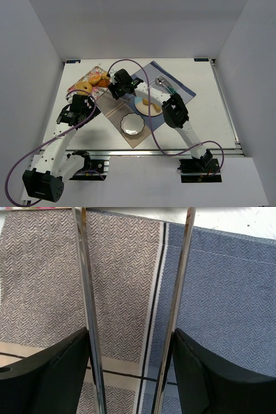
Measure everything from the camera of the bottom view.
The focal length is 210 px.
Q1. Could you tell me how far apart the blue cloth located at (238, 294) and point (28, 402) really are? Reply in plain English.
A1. The direct distance between the blue cloth located at (238, 294) and point (28, 402) works out to 182mm.

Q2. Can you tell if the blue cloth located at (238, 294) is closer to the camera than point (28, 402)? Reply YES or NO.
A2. NO

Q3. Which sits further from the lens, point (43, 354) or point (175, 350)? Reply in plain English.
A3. In this photo, of point (175, 350) and point (43, 354), the more distant one is point (175, 350).

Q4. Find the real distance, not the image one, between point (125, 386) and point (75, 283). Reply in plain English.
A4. The 3D distance between point (125, 386) and point (75, 283) comes to 110mm.

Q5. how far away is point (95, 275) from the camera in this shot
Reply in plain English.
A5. Along the camera's viewing axis, point (95, 275) is 197mm out.

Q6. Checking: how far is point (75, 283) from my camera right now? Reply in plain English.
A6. The distance between the lens and point (75, 283) is 199mm.

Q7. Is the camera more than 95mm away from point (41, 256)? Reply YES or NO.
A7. YES

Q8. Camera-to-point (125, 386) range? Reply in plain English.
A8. From the lens, point (125, 386) is about 208mm away.

